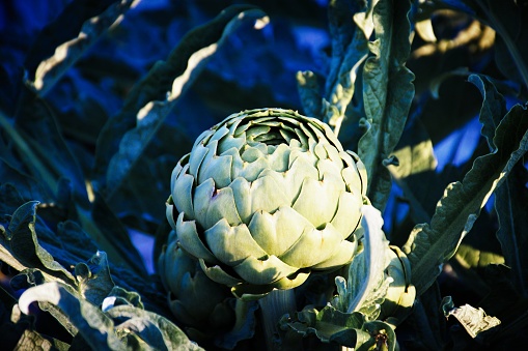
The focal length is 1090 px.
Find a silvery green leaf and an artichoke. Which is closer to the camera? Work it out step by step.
Silvery green leaf: at (158, 98), depth ≈ 75.5 cm
Artichoke: at (267, 200), depth ≈ 56.6 cm
Comparison: 56.6 < 75.5
Answer: artichoke
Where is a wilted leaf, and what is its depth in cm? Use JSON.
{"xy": [469, 317], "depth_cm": 59.6}
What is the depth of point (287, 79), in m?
0.90
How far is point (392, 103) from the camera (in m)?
0.67
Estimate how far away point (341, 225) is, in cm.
58.1
